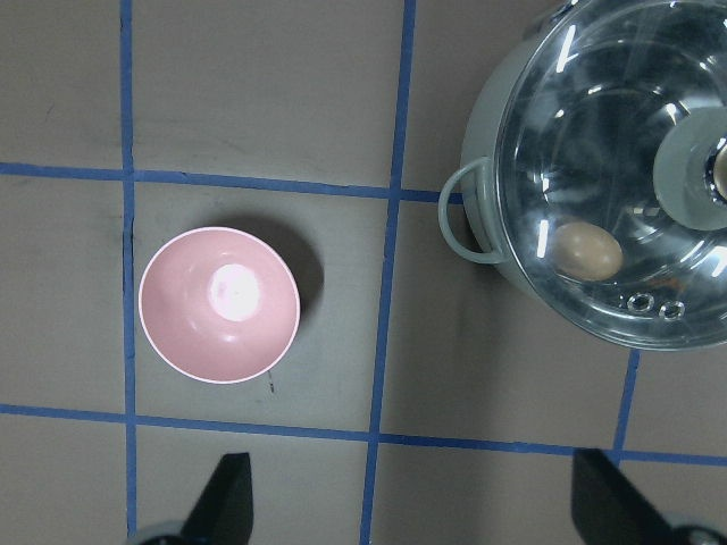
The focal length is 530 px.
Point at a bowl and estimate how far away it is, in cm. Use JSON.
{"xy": [218, 292], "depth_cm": 48.3}
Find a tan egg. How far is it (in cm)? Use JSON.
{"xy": [586, 252], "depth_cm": 40.4}
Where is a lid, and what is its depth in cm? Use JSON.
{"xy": [611, 161], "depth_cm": 41.1}
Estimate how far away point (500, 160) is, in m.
0.344
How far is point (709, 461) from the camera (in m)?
0.514
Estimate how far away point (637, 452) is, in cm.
51.3
